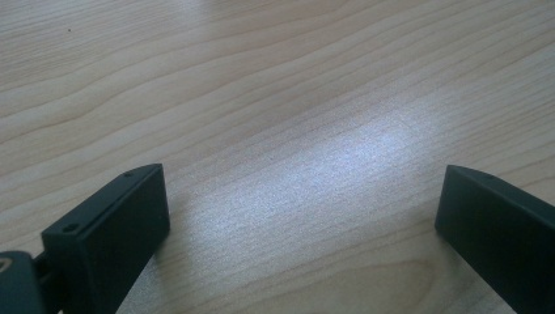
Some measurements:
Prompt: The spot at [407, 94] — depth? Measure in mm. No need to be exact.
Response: 125

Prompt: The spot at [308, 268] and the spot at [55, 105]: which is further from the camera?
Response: spot at [55, 105]

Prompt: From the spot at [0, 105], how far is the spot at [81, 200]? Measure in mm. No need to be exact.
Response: 65

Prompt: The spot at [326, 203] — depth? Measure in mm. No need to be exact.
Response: 103

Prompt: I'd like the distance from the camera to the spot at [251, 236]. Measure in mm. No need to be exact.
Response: 98

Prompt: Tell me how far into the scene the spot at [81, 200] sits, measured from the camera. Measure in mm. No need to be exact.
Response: 101

